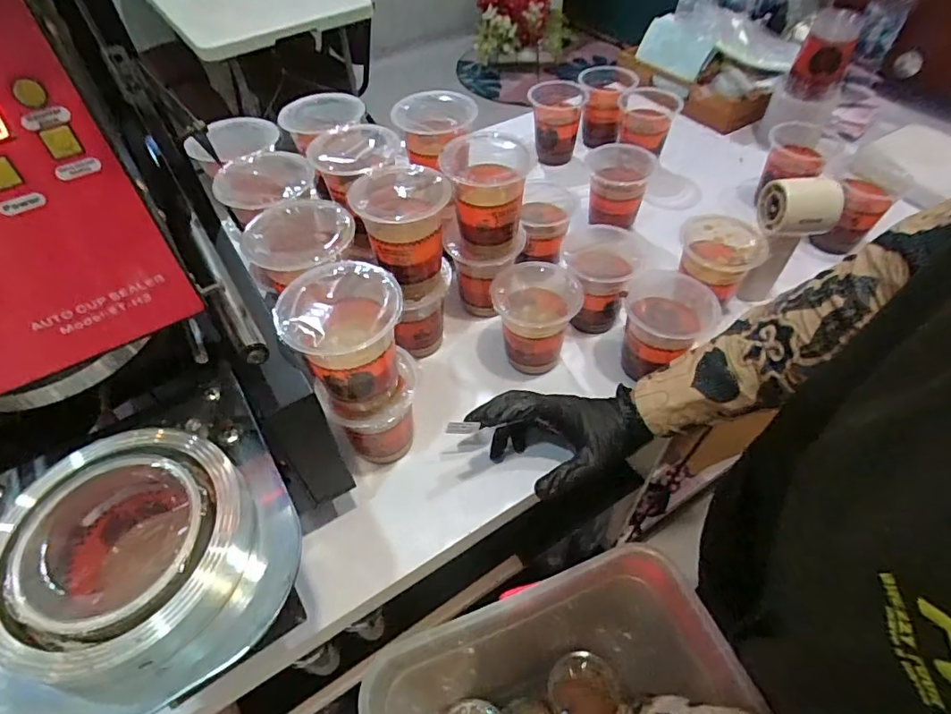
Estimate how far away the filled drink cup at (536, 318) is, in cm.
56.0
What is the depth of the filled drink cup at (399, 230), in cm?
50.6
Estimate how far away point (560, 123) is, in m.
0.787
